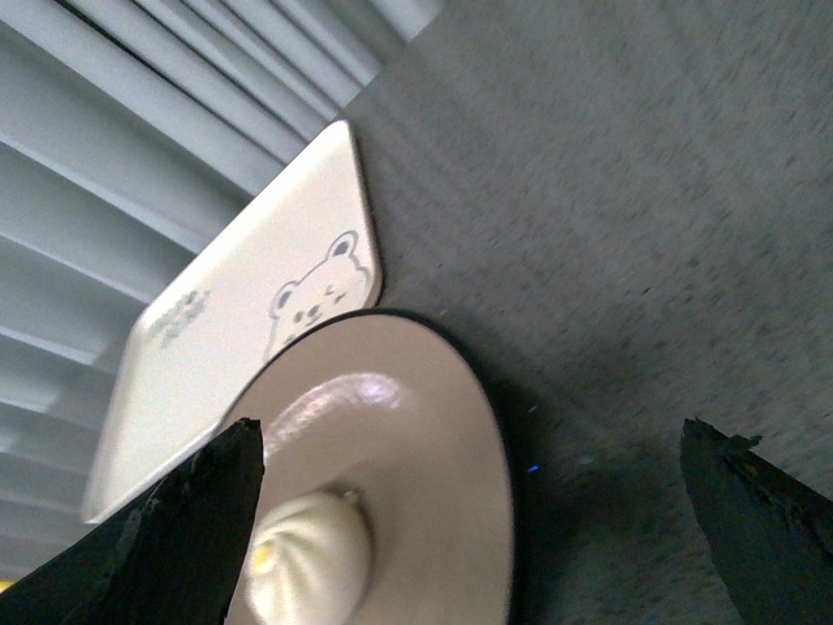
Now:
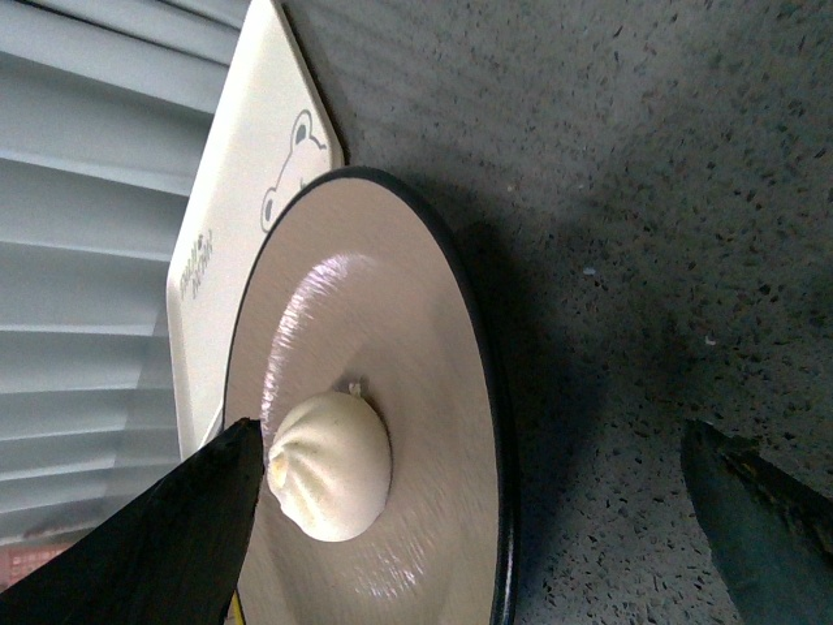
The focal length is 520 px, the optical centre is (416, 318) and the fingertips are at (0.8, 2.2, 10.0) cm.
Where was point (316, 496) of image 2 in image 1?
[297, 591]
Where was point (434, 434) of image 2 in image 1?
[427, 555]
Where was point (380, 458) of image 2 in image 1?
[361, 570]
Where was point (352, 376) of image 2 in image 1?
[347, 484]
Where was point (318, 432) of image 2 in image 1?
[314, 530]
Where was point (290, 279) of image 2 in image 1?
[303, 384]
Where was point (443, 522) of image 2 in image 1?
out of view
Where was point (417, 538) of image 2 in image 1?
out of view
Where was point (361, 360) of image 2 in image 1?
[360, 471]
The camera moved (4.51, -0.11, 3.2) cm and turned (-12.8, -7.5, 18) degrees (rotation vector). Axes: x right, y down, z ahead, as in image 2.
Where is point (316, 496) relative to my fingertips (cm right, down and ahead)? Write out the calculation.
In image 1: (297, 591)
Lens distortion: small
Without the rotation = (297, 591) rotated by (12.8, 7.5, -18) degrees = (437, 466)
Disparity in x = 437 - 316 = 121 px
Pixels from centre = 437 - 416 = 21 px
Depth = (focal length * move right - pixels from centre * move ahead) / disparity = (520 * 4.51 - 21 * 3.2) / 121 = (2345.2 - 67.2) / 121 = 2278 / 121 = 18.8 cm
Right of the camera = (x - centre x) * depth / focal length = (316 - 416) * 18.8 / 520 = -3.6 cm
Down from the camera = (y - centre y) * depth / focal length = (496 - 318) * 18.8 / 520 = 6.4 cm
From the fingertips = (right, down, depth) - fingertips = (-3.6, 6.4, 18.8) - (0.8, 2.2, 10.0) = (-4.4, 4.2, 8.8) cm
Between the fingers? no
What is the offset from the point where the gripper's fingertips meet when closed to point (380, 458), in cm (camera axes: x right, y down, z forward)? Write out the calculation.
In image 1: (361, 570)
Lens distortion: small
Without the rotation = (361, 570) rotated by (12.8, 7.5, -18) degrees = (487, 435)
Disparity in x = 487 - 380 = 107 px
Pixels from centre = 487 - 416 = 71 px
Depth = (focal length * move right - pixels from centre * move ahead) / disparity = (520 * 4.51 - 71 * 3.2) / 107 = (2345.2 - 227.2) / 107 = 2118 / 107 = 19.8 cm
Right of the camera = (x - centre x) * depth / focal length = (380 - 416) * 19.8 / 520 = -1.4 cm
Down from the camera = (y - centre y) * depth / focal length = (458 - 318) * 19.8 / 520 = 5.3 cm
From the fingertips = (right, down, depth) - fingertips = (-1.4, 5.3, 19.8) - (0.8, 2.2, 10.0) = (-2.2, 3.1, 9.8) cm
Between the fingers? no
